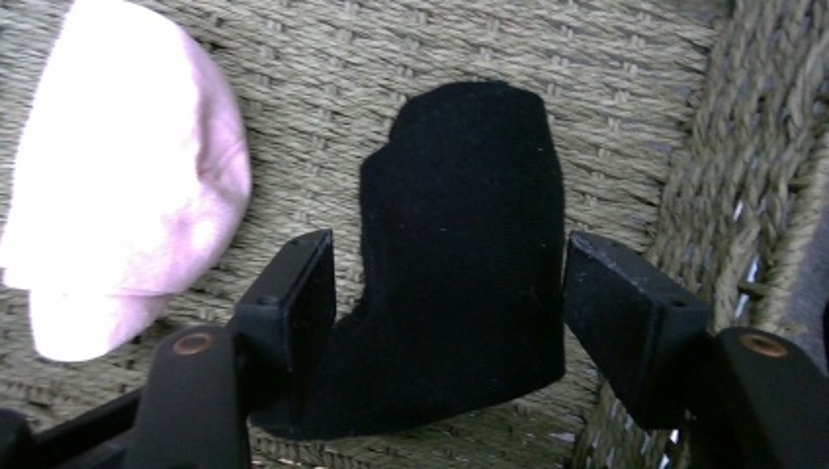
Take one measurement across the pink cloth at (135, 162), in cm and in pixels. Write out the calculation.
True size ≈ 10.4 cm
Edges: (73, 361), (179, 27)
Apparent size = sqrt((179 - 73)^2 + (361 - 27)^2) = 350 px
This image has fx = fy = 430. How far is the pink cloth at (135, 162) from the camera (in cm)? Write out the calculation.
Distance = focal length * true size / apparent size = 430 * 10.4 / 350 = 12.8 cm
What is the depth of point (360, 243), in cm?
15.7
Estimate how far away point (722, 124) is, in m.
0.143
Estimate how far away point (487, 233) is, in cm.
12.0
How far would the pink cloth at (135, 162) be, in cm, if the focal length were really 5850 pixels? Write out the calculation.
Distance = focal length * true size / apparent size = 5850 * 10.4 / 350 = 173.8 cm
